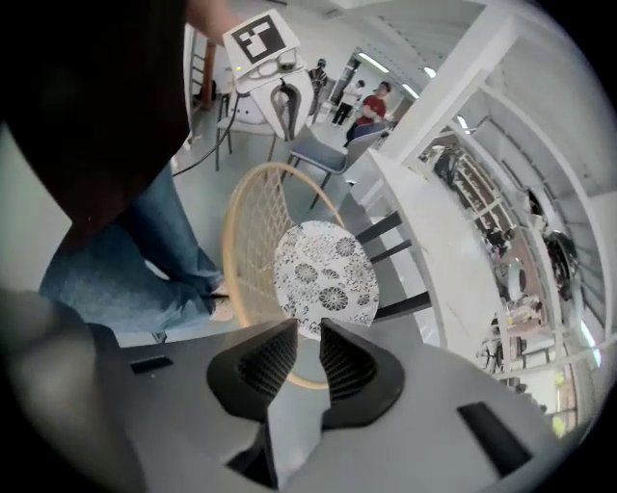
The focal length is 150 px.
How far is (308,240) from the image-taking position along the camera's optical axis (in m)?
0.503

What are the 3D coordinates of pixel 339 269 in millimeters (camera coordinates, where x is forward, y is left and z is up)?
(515, -110, -82)

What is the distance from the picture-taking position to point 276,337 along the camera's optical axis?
78 mm

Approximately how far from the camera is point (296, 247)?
1.600 ft

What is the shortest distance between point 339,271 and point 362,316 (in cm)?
17.2

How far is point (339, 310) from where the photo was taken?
1.427 feet

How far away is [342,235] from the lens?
1.793ft

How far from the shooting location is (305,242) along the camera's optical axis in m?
0.498

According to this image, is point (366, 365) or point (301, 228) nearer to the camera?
point (366, 365)

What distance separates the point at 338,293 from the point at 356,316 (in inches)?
3.74

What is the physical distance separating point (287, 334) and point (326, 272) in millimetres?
412

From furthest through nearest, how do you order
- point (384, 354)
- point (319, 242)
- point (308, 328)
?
point (319, 242) > point (308, 328) > point (384, 354)

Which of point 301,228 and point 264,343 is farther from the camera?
point 301,228

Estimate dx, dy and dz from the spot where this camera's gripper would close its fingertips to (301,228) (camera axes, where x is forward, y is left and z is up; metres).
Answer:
(0.391, 0.021, 0.115)

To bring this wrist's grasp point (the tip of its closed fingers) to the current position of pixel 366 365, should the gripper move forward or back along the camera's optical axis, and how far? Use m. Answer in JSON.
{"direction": "back", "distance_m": 0.049}

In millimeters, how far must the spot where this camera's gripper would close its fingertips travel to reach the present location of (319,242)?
416

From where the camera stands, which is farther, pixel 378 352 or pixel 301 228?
pixel 301 228

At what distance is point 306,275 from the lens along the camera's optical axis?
1.538 ft

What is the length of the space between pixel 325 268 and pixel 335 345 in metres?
0.419

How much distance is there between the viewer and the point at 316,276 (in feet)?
1.571

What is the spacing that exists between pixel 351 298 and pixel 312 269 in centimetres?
16.8

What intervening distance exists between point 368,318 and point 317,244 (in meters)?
0.308

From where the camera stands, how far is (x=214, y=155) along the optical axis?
104.1 cm

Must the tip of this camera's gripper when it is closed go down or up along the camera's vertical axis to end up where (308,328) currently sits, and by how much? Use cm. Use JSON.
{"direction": "down", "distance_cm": 17.2}

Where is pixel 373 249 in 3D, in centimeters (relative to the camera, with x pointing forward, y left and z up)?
(142.0, -66.0, -3.4)

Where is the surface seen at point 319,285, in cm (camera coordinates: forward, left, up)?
(46.7, -3.4, -12.8)

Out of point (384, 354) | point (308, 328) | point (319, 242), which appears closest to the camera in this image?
point (384, 354)
